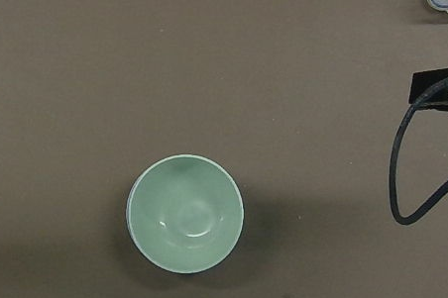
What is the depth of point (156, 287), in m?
0.838
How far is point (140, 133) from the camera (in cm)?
85.7
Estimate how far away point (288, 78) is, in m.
0.869
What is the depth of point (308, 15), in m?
0.878
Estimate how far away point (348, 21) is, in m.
0.878
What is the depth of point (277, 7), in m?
0.877
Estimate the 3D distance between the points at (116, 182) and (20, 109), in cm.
15.5
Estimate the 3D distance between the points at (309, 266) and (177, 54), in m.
0.313
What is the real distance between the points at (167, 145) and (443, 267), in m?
0.374
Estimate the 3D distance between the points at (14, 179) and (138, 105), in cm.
18.1
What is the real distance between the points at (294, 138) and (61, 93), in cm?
30.1
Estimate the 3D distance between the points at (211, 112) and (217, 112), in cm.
0.8
